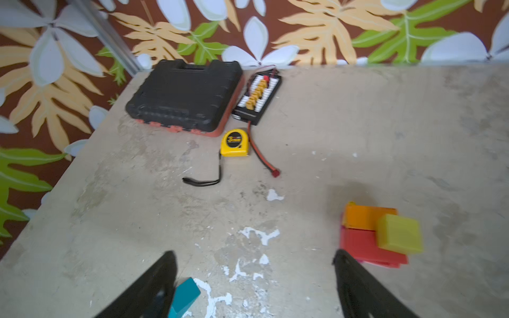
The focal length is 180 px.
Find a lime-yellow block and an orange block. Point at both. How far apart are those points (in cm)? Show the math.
Lime-yellow block: pixel (398, 230), depth ≈ 18.4 cm
Orange block: pixel (361, 216), depth ≈ 22.4 cm
Gap in the image plane ≈ 1.5 cm
Depth gap = 22.4 - 18.4 = 4.0 cm
Straight-line distance = √(gap in the image plane² + depth gap²) = √(1.5² + 4.0²) = 4.3 cm
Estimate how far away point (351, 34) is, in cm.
40.4
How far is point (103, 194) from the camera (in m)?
0.413
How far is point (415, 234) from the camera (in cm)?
18.0
